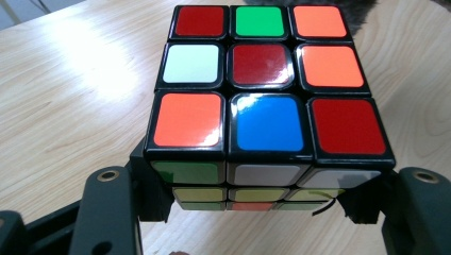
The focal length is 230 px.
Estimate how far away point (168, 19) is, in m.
0.32
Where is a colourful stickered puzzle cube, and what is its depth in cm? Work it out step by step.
Position in the image: (267, 140)
Edges: (152, 108), (377, 108)
Size in the image = 377 - 152 = 225 px
Real size ~ 6.7 cm
Depth = focal length * real size / size in the image = 230 * 6.7 / 225 = 6.8 cm
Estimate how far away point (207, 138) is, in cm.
6.3
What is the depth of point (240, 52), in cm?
7.9
